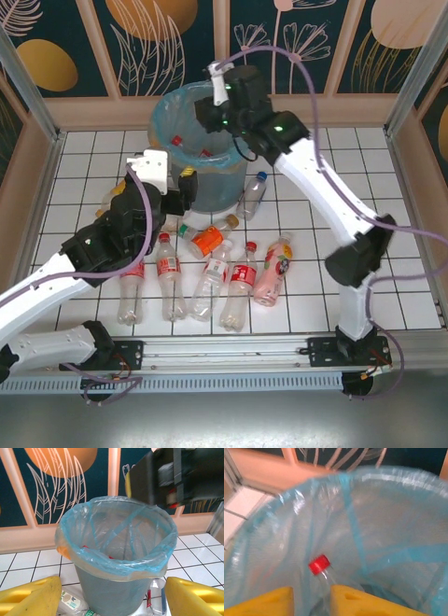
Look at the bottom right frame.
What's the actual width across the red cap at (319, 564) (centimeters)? Roughly 2.0 cm.
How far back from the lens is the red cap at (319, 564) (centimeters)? It's about 34.3 cm away.
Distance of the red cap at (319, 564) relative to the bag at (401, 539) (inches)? Just about 4.7 in.
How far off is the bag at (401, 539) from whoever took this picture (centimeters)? 30.5 cm from the camera.
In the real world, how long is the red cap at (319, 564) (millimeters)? I'd guess 31 mm.
